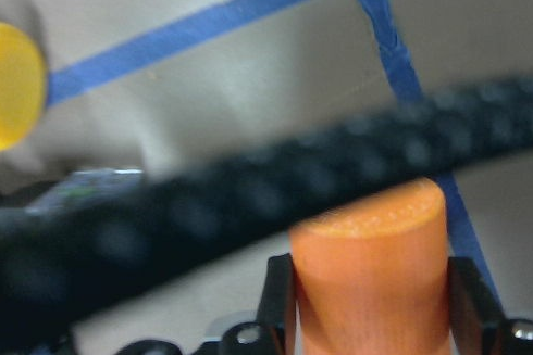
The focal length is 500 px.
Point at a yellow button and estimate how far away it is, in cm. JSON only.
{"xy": [12, 64], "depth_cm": 15.9}
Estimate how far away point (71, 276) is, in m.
0.12
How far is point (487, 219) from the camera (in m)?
0.19
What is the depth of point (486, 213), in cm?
19.3
